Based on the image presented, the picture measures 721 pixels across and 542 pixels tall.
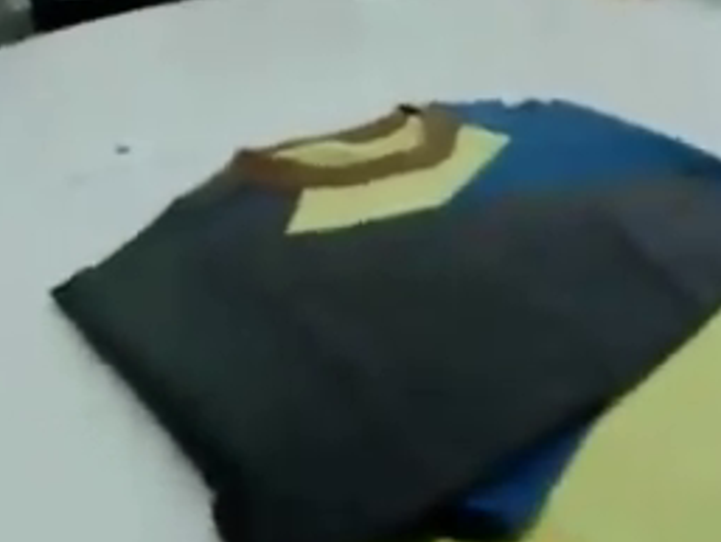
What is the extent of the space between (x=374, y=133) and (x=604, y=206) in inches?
5.19

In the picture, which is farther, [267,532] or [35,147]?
[35,147]

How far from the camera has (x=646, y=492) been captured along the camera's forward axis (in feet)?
0.456

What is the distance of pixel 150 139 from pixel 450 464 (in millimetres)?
285

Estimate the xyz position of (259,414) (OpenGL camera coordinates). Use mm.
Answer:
(-26, -38, -154)

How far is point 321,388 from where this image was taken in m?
0.163

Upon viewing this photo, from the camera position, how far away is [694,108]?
17.14 inches

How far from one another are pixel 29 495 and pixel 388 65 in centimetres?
42.7

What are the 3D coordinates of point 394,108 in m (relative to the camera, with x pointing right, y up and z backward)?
(0.024, 0.106, -0.381)

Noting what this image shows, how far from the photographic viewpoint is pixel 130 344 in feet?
0.589

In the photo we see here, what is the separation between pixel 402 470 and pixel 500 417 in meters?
0.033

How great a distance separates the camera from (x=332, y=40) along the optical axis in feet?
1.849

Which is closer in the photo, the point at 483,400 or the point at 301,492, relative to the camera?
the point at 301,492

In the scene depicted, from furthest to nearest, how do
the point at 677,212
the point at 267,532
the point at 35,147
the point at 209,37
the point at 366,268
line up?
the point at 209,37 → the point at 35,147 → the point at 677,212 → the point at 366,268 → the point at 267,532

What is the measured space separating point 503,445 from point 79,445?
11.7 centimetres

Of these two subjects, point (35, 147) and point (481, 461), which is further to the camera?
point (35, 147)

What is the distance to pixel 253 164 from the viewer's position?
0.942 feet

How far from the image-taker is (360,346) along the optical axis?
7.04 inches

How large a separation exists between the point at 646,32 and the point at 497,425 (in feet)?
2.576

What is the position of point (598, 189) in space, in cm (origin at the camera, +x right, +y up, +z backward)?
(11.8, 4.0, -27.5)

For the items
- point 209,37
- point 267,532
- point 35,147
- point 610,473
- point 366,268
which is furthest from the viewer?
point 209,37

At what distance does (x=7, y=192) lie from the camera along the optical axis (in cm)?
29.4

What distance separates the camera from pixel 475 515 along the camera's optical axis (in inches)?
5.18
